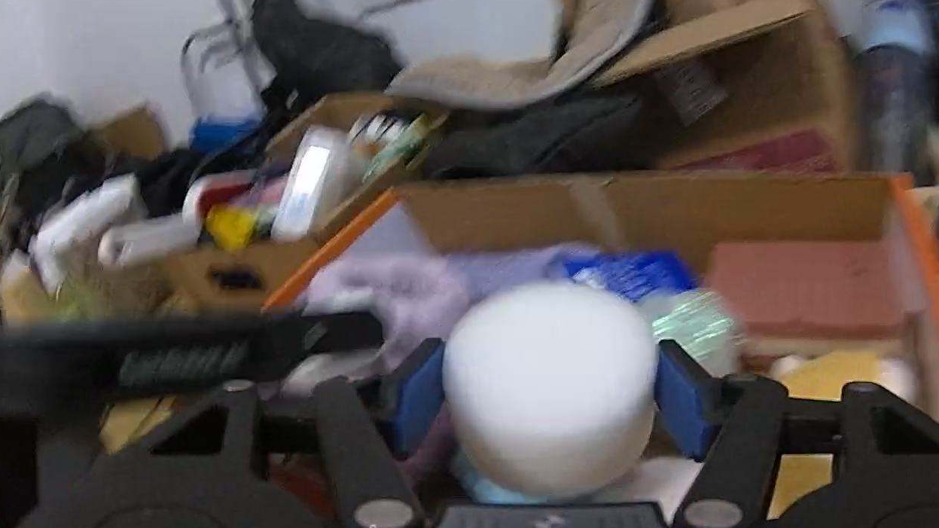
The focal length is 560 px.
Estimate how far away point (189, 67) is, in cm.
102.9
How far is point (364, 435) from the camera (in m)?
0.07
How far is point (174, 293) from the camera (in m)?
0.48
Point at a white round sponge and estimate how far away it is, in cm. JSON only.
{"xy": [547, 367], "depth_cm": 12.2}
